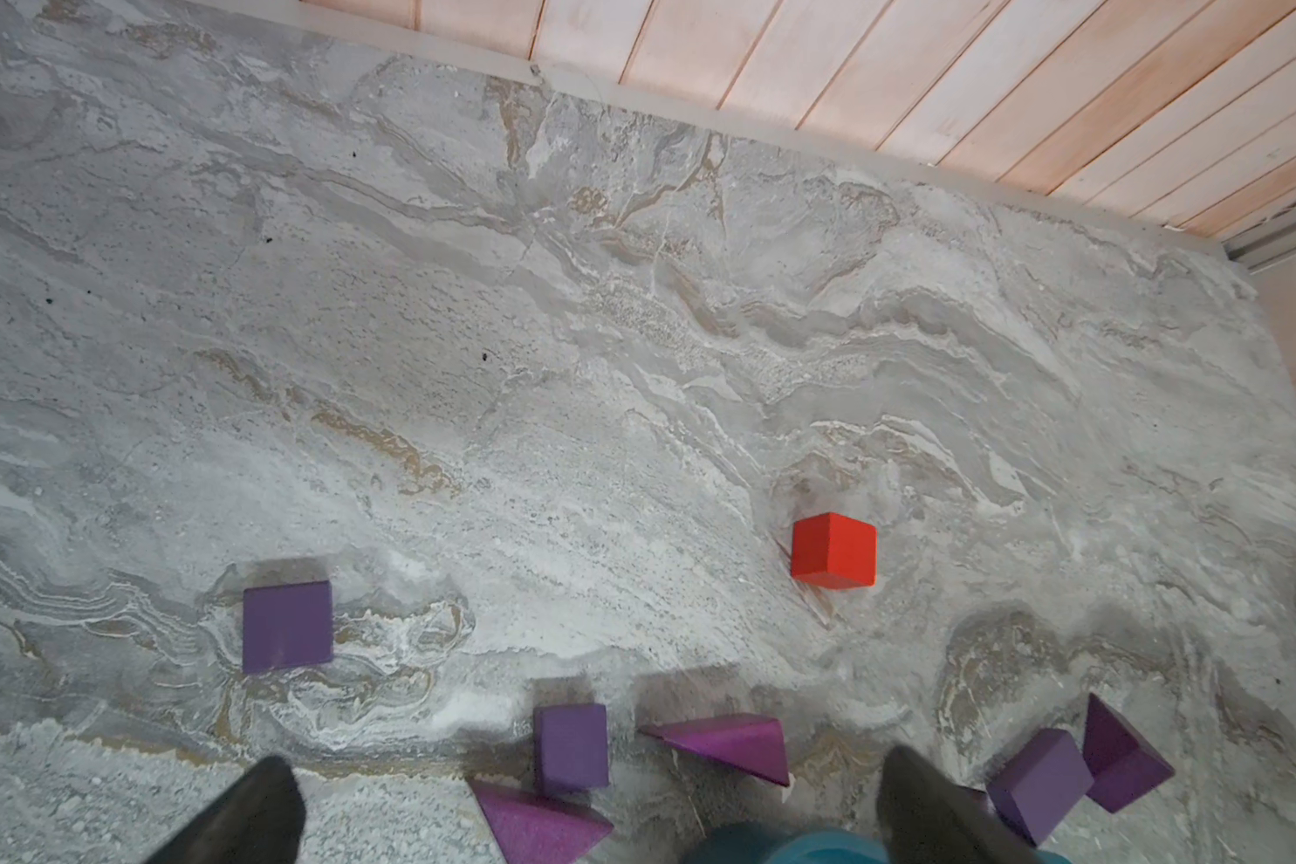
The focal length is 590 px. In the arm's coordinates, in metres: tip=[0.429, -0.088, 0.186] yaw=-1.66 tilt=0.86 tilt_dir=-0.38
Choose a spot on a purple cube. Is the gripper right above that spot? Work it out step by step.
Purple cube: at (285, 616)
Going straight down, the gripper lands at: (460, 712)
Offset right in the image ≈ -0.070 m
Offset up in the image ≈ 0.033 m
Image right, in the arm's axes = (cos(yaw), sin(yaw)) = (cos(-1.66), sin(-1.66)) = (-0.089, -0.996)
Image up, in the arm's axes = (-sin(yaw), cos(yaw)) = (0.996, -0.089)
Move = offset right · image right + offset up · image up = -0.070 · (-0.089, -0.996) + 0.033 · (0.996, -0.089) = (0.039, 0.067) m
Goal = tip + move = (0.429, -0.088) + (0.039, 0.067) = (0.468, -0.021) m
Length of the move = √(0.039² + 0.067²) = 0.078 m
Lined up (within 0.02 m)? 0.078 ≥ 0.02, so no
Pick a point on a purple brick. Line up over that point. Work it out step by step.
Purple brick: at (1042, 784)
Going straight down, the gripper lands at: (460, 712)
Offset right in the image ≈ 0.309 m
Offset up in the image ≈ -0.039 m
Image right, in the arm's axes = (cos(yaw), sin(yaw)) = (cos(-1.66), sin(-1.66)) = (-0.089, -0.996)
Image up, in the arm's axes = (-sin(yaw), cos(yaw)) = (0.996, -0.089)
Move = offset right · image right + offset up · image up = 0.309 · (-0.089, -0.996) + (-0.039) · (0.996, -0.089) = (-0.066, -0.304) m
Goal = tip + move = (0.429, -0.088) + (-0.066, -0.304) = (0.363, -0.392) m
Length of the move = √((-0.066)² + (-0.304)²) = 0.311 m
Lined up before moving (within 0.02 m)? 0.311 ≥ 0.02, so no
